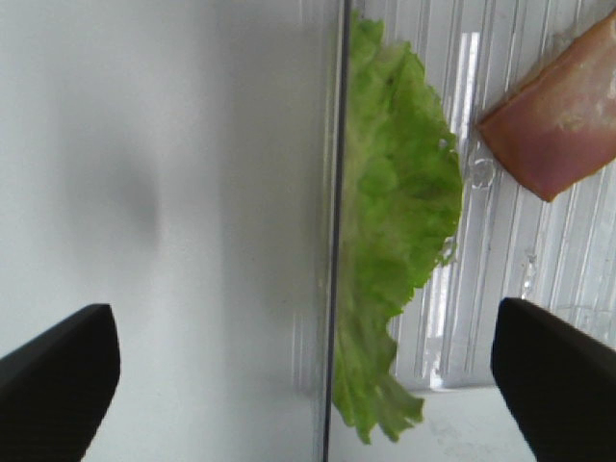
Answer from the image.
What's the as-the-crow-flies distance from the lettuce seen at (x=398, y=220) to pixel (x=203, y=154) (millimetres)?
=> 71 mm
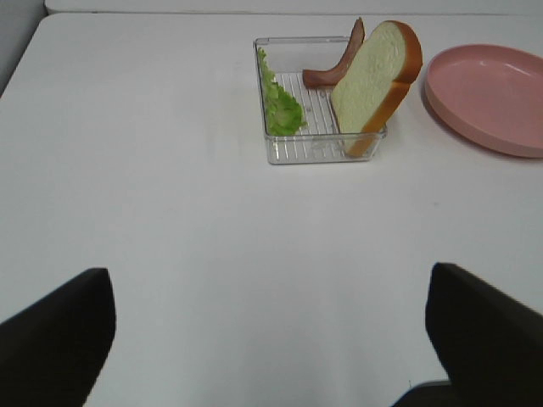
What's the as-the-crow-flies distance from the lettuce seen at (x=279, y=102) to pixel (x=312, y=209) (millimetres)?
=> 165 mm
